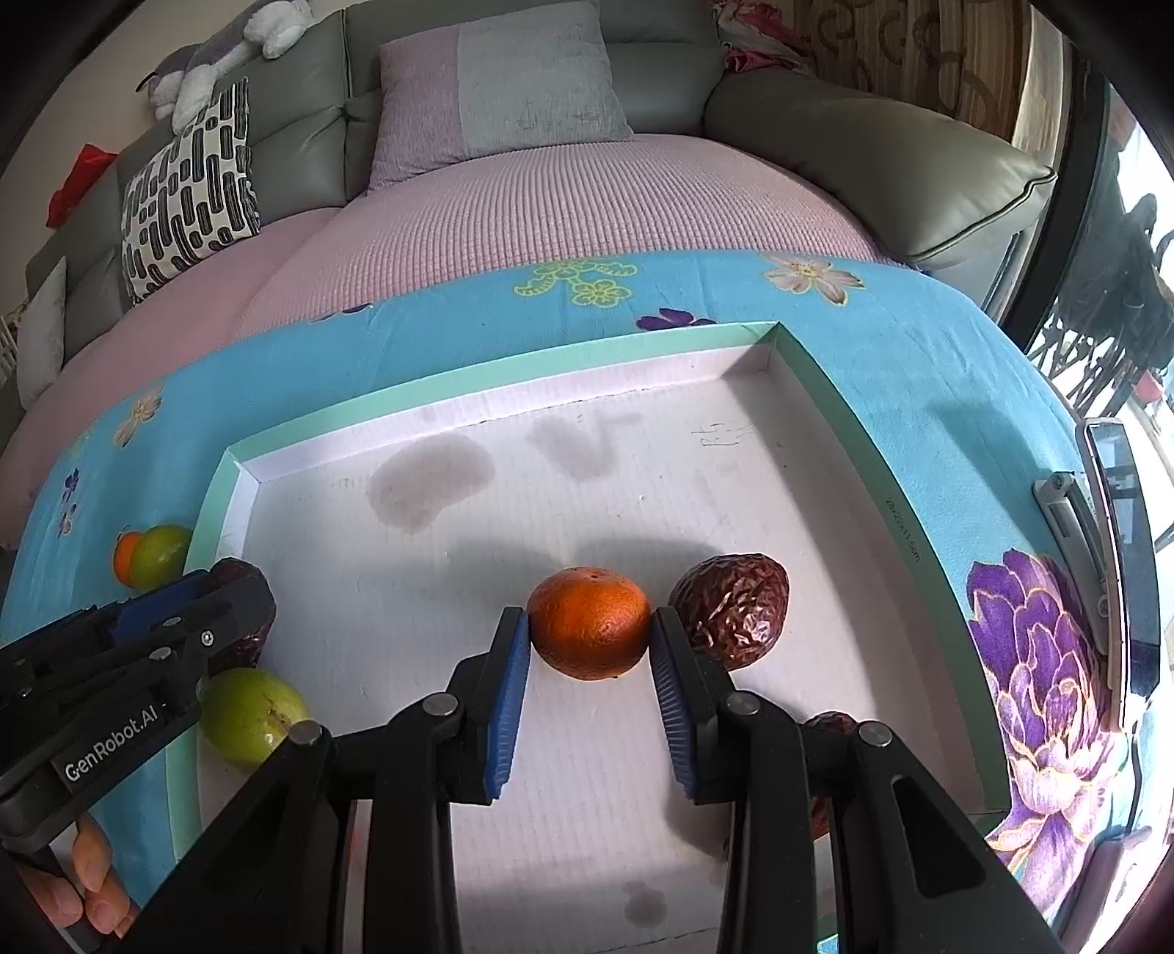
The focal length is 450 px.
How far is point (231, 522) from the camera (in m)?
0.18
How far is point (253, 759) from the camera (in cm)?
10.0
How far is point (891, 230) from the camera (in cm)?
32.1
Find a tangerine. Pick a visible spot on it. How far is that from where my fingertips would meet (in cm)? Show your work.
Where the fingertips would meet: pixel (588, 628), depth ≈ 12.9 cm
Tangerine: pixel (588, 614), depth ≈ 11.3 cm
Forward = object depth − fingertip depth = 11.3 − 12.9 = -1.6 cm
Right of the fingertips ≈ 0.0 cm
Down from the fingertips ≈ -0.8 cm
Distance = √(forward² + right² + down²) = √((-1.6)² + 0.0² + (-0.8)²) = 1.8 cm
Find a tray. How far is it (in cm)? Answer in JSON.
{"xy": [397, 514], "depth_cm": 18.4}
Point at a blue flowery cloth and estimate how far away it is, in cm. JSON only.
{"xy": [963, 422], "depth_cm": 18.7}
